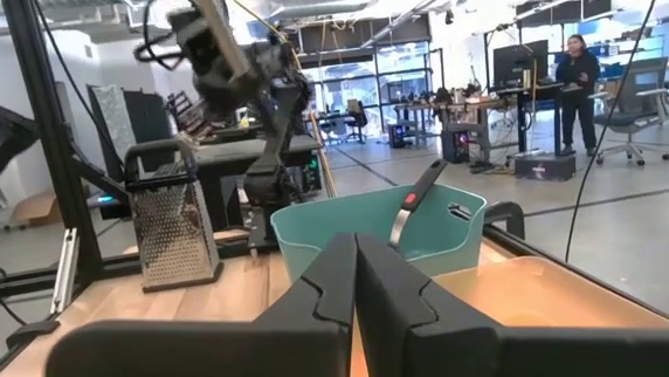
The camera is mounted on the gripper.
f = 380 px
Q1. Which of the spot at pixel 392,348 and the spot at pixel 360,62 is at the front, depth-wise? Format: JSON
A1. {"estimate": "spot at pixel 392,348"}

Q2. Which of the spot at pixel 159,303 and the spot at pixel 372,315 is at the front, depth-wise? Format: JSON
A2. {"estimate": "spot at pixel 372,315"}

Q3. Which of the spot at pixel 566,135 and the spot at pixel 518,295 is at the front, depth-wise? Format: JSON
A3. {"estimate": "spot at pixel 518,295"}

